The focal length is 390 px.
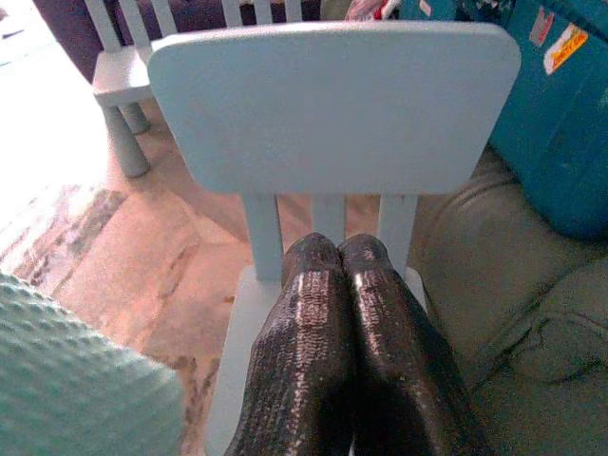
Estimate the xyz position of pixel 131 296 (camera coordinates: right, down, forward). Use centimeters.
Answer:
(-43.4, 19.5, 94.8)

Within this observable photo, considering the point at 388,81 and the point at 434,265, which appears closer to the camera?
the point at 388,81

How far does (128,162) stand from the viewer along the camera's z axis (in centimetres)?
118.6

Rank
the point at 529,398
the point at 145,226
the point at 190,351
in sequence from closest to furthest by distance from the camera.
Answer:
the point at 529,398 < the point at 190,351 < the point at 145,226

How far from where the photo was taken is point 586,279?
1.097ft

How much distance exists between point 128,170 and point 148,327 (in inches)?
21.51

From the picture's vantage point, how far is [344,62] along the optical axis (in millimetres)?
365

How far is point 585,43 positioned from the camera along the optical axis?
1.117 ft

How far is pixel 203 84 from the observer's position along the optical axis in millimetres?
388

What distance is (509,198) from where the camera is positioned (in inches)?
18.37

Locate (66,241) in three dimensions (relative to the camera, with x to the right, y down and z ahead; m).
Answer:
(-0.677, 0.066, 1.078)

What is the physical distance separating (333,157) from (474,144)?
0.506ft

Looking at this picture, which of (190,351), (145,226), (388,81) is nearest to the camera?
(388,81)

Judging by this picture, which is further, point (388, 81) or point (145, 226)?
point (145, 226)

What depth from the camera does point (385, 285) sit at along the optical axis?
72 millimetres

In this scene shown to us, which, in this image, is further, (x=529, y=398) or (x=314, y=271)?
(x=529, y=398)

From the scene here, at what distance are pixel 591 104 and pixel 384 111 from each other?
182 millimetres

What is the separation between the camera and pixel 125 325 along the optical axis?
899mm

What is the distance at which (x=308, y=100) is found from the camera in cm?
39.2

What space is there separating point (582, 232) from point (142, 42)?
1.275 meters

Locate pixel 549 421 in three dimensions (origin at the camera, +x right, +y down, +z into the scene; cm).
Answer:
(27.8, 23.2, 43.3)

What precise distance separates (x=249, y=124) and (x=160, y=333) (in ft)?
2.145

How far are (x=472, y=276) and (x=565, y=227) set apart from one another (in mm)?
116
